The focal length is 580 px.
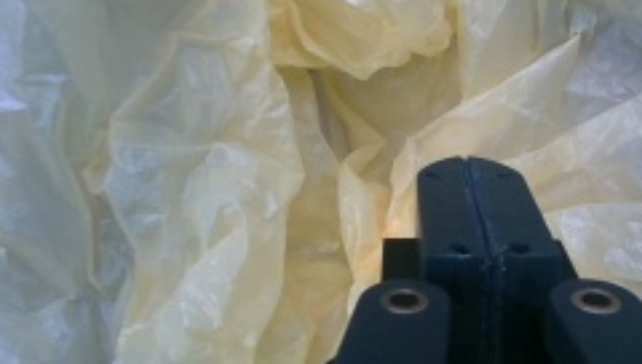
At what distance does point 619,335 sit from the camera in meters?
0.062

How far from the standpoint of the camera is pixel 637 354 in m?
0.058

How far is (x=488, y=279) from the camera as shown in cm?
8.0

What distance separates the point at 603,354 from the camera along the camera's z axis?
5.9 cm

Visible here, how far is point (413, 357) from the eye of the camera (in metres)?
0.063

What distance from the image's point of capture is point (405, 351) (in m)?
0.064

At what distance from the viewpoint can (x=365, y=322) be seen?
70 mm
